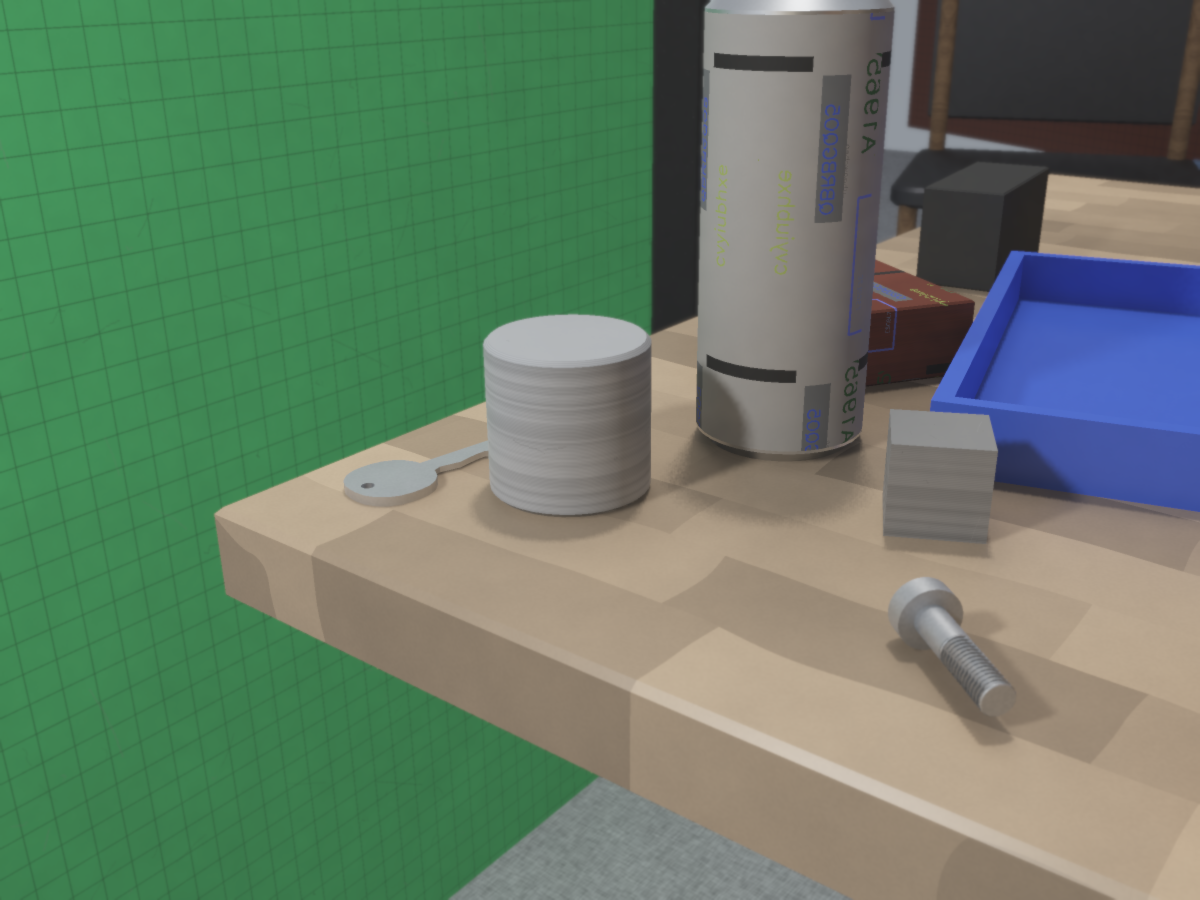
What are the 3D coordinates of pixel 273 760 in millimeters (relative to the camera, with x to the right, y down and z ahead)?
(-234, 223, 860)

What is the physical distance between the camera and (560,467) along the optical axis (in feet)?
1.07

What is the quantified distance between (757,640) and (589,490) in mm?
76

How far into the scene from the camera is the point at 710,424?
14.70 inches

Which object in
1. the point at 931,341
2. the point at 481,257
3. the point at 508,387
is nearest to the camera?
the point at 508,387

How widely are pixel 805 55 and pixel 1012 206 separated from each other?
0.26m

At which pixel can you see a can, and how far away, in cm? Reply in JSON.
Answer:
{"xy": [789, 221], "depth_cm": 33.6}

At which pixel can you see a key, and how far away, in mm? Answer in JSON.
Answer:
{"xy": [405, 477], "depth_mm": 352}

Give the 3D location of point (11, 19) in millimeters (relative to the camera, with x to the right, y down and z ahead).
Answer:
(-295, -216, 602)

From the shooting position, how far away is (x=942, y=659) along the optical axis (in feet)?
0.83

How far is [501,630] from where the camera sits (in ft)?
0.92

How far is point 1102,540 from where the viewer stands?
1.038 feet

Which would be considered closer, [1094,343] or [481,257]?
[1094,343]

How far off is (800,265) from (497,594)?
129 millimetres

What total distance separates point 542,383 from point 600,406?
0.02 meters

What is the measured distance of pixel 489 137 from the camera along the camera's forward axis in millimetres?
889

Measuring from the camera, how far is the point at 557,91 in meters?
0.94

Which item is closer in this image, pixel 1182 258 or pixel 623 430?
pixel 623 430

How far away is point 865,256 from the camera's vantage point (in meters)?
0.35
